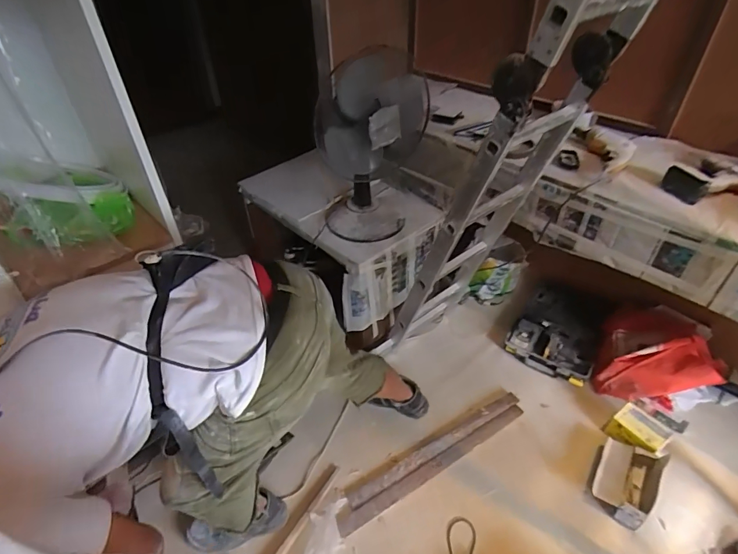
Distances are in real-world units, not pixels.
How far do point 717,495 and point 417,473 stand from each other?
888 millimetres

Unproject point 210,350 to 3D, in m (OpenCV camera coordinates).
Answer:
(-0.250, 0.116, 0.670)

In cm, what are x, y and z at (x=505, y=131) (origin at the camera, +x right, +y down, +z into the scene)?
(28.2, -30.0, 87.3)

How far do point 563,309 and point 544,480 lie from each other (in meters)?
0.77

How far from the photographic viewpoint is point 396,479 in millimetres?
1381

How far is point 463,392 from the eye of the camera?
5.366ft

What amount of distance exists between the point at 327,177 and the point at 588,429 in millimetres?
1308

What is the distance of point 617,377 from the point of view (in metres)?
1.53

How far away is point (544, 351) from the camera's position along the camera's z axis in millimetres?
1679

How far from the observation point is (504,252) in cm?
201.5

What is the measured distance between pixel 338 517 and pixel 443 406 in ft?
1.76

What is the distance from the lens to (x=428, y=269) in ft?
4.43

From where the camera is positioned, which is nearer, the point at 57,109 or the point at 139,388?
the point at 139,388

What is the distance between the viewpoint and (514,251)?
2012 millimetres

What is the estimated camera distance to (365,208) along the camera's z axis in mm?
1563

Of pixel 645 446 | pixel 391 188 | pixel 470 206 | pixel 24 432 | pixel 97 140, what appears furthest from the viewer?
pixel 391 188

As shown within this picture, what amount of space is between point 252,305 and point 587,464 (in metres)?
1.23

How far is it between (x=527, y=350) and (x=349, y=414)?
2.469 ft

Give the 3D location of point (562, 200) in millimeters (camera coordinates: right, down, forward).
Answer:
(575, -227, 1258)

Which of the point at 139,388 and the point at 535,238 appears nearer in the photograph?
the point at 139,388

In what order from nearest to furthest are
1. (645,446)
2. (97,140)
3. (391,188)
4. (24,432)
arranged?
(24,432) < (97,140) < (645,446) < (391,188)

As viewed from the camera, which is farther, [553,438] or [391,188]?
[391,188]

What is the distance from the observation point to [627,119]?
1382 mm
